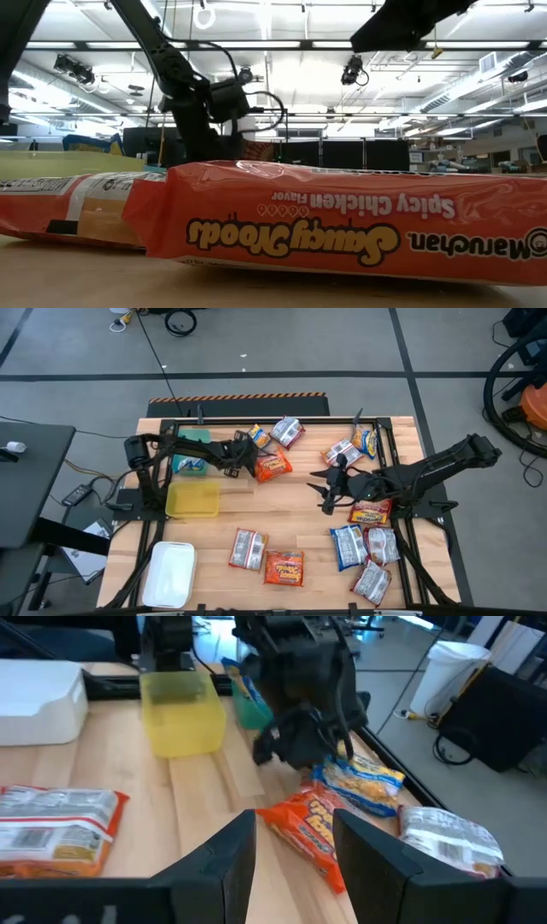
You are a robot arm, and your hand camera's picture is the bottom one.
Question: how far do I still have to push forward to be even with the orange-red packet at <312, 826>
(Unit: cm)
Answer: 20.3

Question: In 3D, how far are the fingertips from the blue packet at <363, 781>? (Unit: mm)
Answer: 354

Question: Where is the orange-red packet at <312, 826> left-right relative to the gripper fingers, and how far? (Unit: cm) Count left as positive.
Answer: -3.9

